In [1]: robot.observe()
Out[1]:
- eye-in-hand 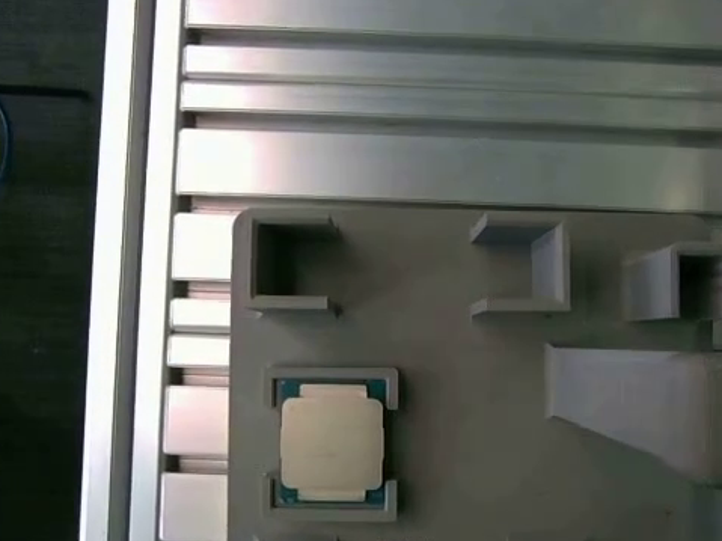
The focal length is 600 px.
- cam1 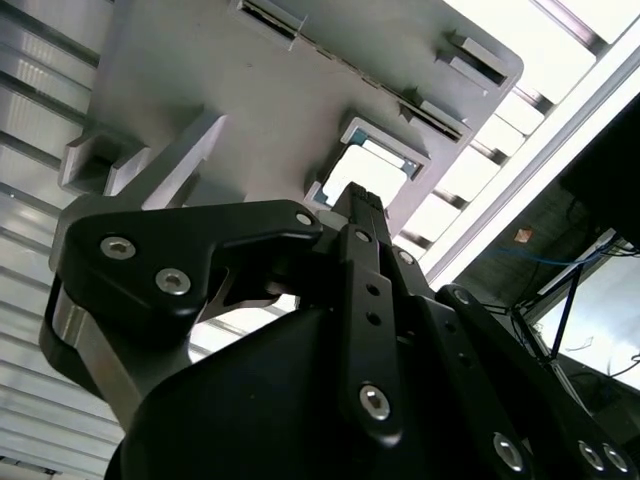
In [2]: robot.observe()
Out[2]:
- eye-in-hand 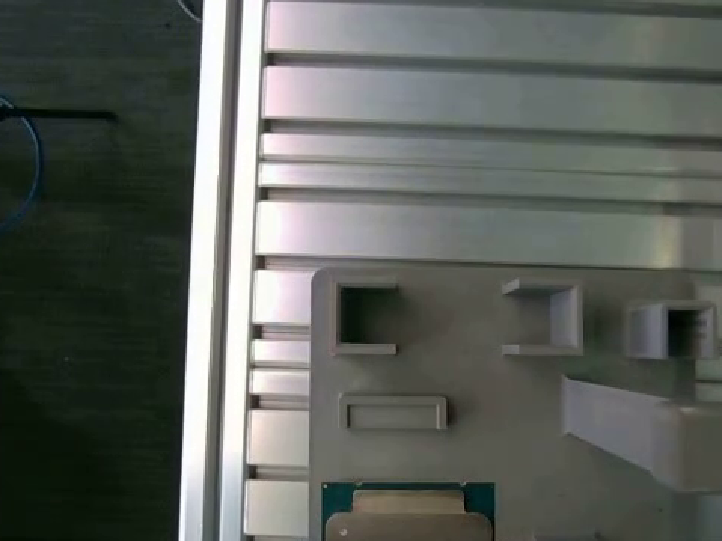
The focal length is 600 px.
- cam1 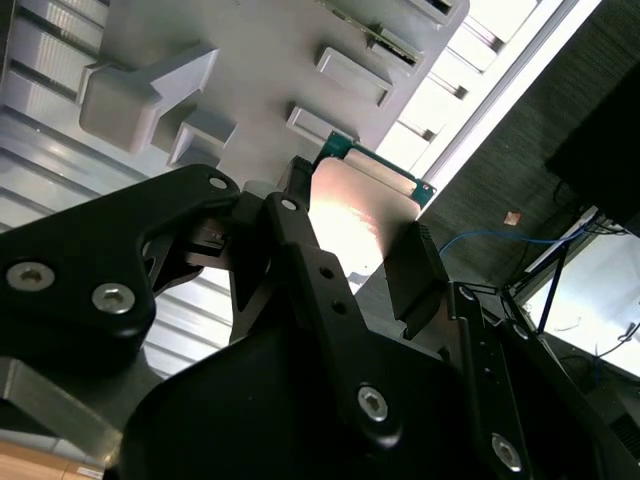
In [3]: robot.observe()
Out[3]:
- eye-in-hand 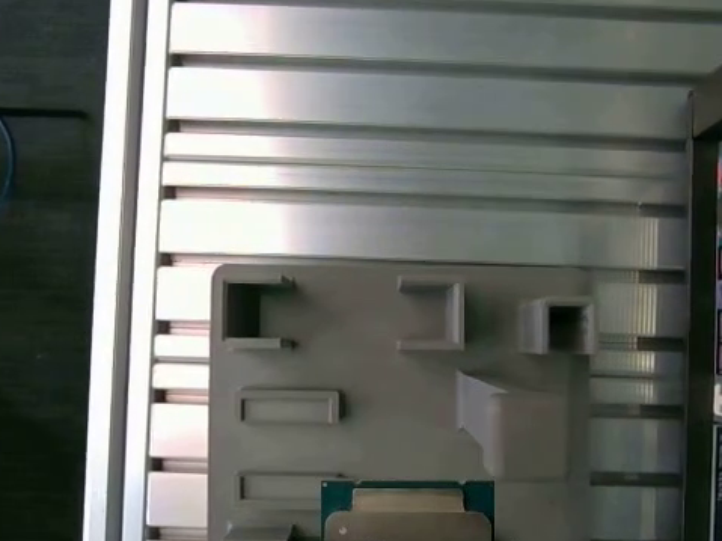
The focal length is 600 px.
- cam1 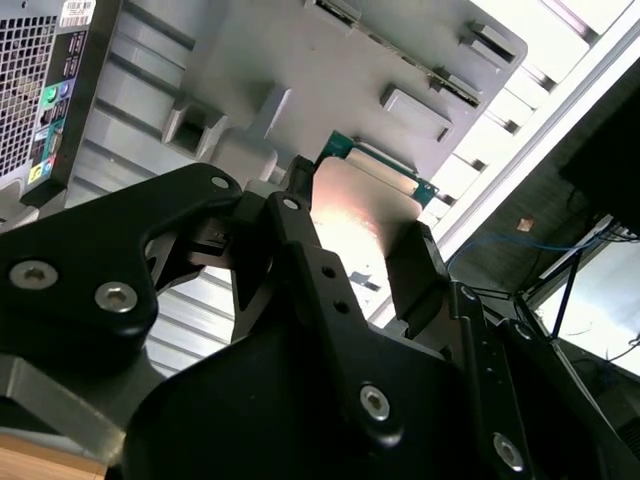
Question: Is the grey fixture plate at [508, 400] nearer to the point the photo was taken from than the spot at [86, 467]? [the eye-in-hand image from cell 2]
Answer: yes

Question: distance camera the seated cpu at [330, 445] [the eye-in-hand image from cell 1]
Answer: That's 24.7 centimeters.

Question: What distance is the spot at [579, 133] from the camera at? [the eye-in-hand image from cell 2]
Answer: Estimated at 34.9 centimeters.

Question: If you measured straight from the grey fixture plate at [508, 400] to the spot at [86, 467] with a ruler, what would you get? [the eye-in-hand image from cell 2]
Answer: They're about 108.0 centimeters apart.

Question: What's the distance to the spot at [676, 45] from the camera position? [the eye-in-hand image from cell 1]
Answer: Estimated at 28.2 centimeters.

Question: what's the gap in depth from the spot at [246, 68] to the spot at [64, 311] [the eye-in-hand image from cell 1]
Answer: Around 86.1 centimeters, I think.

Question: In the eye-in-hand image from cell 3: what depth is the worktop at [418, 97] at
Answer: I'd say 36.1 centimeters.

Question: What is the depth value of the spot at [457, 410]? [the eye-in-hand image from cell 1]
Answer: Around 26.2 centimeters.

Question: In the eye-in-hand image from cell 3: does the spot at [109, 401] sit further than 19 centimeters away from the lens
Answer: yes

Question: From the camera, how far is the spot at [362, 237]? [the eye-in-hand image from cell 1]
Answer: Somewhere near 27.3 centimeters.

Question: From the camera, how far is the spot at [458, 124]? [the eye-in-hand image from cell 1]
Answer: Estimated at 28.3 centimeters.

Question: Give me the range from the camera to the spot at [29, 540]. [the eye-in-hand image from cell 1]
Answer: 110.4 centimeters from the camera.

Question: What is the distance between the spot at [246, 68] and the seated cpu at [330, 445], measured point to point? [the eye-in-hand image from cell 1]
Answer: Approximately 17.8 centimeters.

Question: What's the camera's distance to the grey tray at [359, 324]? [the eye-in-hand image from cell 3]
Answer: Depth: 34.2 centimeters.

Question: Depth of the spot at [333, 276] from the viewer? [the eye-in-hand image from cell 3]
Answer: 34.6 centimeters, roughly.

